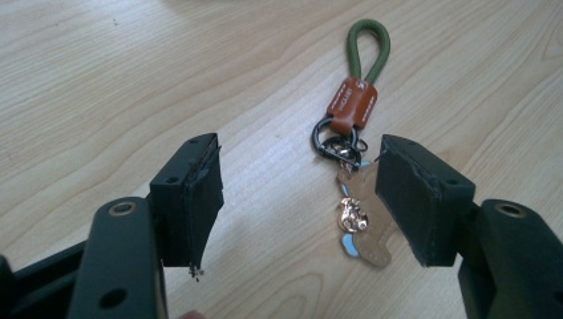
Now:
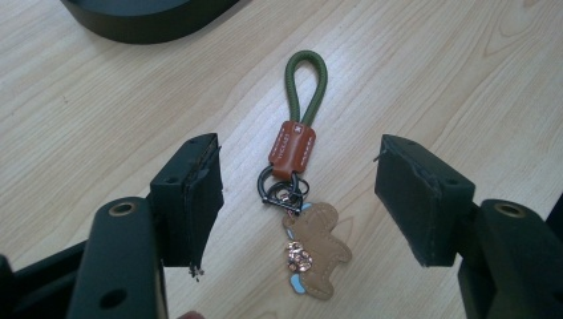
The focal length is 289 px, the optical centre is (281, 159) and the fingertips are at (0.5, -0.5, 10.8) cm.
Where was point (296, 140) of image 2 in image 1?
[359, 95]
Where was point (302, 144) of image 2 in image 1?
[364, 101]
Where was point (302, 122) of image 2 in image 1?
[365, 80]
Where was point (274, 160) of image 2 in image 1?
[334, 111]
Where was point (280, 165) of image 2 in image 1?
[341, 117]
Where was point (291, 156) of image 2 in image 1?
[353, 109]
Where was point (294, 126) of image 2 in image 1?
[357, 83]
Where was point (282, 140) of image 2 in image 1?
[343, 94]
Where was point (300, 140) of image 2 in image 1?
[363, 96]
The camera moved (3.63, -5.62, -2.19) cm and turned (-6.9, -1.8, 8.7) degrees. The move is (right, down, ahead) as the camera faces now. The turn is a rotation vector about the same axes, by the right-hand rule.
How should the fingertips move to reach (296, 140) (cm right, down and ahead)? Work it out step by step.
In image 1: (359, 95)
Lens distortion: small
Without the rotation = (359, 95) rotated by (6.9, 1.8, -8.7) degrees = (358, 44)
Parallax in y = 44 − 140 = -96 px
Pixels from centre = 44 − 159 = -115 px
Depth = (focal length × move down − pixels from centre × move ahead) ÷ parallax = (289 × (-5.62) − (-115) × (-2.19)) ÷ (-96) = (-1624.18 − 251.85) ÷ (-96) = -1876.03 ÷ (-96) = 19.5 cm
Right of the camera = (x − centre x) × depth ÷ focal length = (296 − 281) × 19.5 ÷ 289 = 1.0 cm
Down from the camera = (y − centre y) × depth ÷ focal length = (140 − 159) × 19.5 ÷ 289 = -1.3 cm
From the fingertips = (right, down, depth) − fingertips = (1.0, -1.3, 19.5) − (0.5, -0.5, 10.8) = (0.5, -0.8, 8.7) cm
Between the fingers? no
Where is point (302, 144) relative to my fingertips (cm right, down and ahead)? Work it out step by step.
In image 1: (364, 101)
Lens distortion: small
Without the rotation = (364, 101) rotated by (6.9, 1.8, -8.7) degrees = (364, 50)
Parallax in y = 50 − 144 = -94 px
Pixels from centre = 50 − 159 = -109 px
Depth = (focal length × move down − pixels from centre × move ahead) ÷ parallax = (289 × (-5.62) − (-109) × (-2.19)) ÷ (-94) = (-1624.18 − 238.71) ÷ (-94) = -1862.89 ÷ (-94) = 19.8 cm
Right of the camera = (x − centre x) × depth ÷ focal length = (302 − 281) × 19.8 ÷ 289 = 1.4 cm
Down from the camera = (y − centre y) × depth ÷ focal length = (144 − 159) × 19.8 ÷ 289 = -1.0 cm
From the fingertips = (right, down, depth) − fingertips = (1.4, -1.0, 19.8) − (0.5, -0.5, 10.8) = (0.9, -0.5, 9.0) cm
Between the fingers? no
